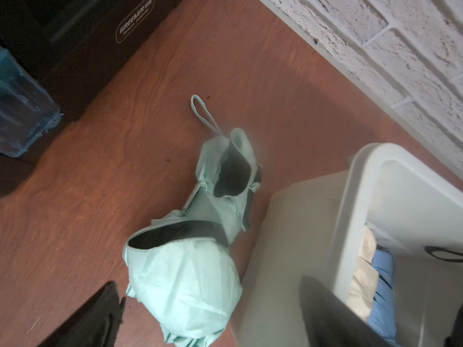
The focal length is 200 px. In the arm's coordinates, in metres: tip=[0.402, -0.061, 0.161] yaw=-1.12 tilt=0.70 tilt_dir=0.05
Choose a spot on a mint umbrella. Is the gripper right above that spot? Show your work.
Mint umbrella: pixel (185, 292)
Going straight down, the gripper lands at: (188, 257)
Error right in the picture ~ -0.001 m
Error up in the picture ~ -0.024 m
Picture right, in the arm's axes = (cos(yaw), sin(yaw)) = (cos(-1.12), sin(-1.12)) = (0.436, -0.900)
Picture up, in the arm's axes = (-sin(yaw), cos(yaw)) = (0.900, 0.436)
Move = error right * picture right + error up * picture up = -0.001 * (0.436, -0.900) + (-0.024) * (0.900, 0.436) = (-0.022, -0.010) m
New position = tip + move = (0.402, -0.061) + (-0.022, -0.010) = (0.380, -0.071) m
Distance to move = sqrt((-0.022)**2 + (-0.010)**2) = 0.024 m
Lined up (within 0.02 m)? 0.024 >= 0.02, so no
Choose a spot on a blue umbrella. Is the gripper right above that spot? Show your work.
Blue umbrella: pixel (382, 298)
Going straight down, the gripper lands at: (188, 257)
Error right in the picture ~ 0.268 m
Error up in the picture ~ -0.076 m
Picture right, in the arm's axes = (cos(yaw), sin(yaw)) = (cos(-1.12), sin(-1.12)) = (0.436, -0.900)
Picture up, in the arm's axes = (-sin(yaw), cos(yaw)) = (0.900, 0.436)
Move = error right * picture right + error up * picture up = 0.268 * (0.436, -0.900) + (-0.076) * (0.900, 0.436) = (0.048, -0.274) m
New position = tip + move = (0.402, -0.061) + (0.048, -0.274) = (0.450, -0.335) m
Distance to move = sqrt(0.048**2 + (-0.274)**2) = 0.278 m
Lined up (within 0.02 m)? 0.278 >= 0.02, so no
